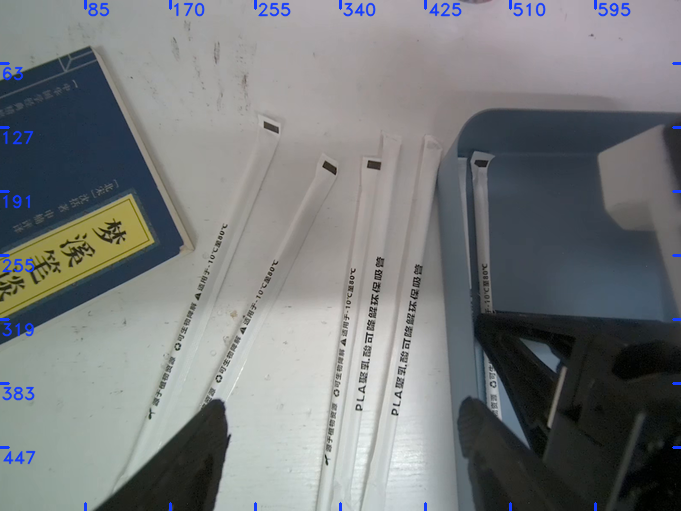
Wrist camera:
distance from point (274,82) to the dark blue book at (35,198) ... 15 centimeters
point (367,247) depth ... 19 centimeters
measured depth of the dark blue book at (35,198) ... 17 centimeters
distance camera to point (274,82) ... 19 centimeters
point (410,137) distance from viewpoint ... 20 centimeters
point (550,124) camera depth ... 18 centimeters
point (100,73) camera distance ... 18 centimeters
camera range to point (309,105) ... 19 centimeters
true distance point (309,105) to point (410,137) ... 7 centimeters
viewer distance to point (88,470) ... 17 centimeters
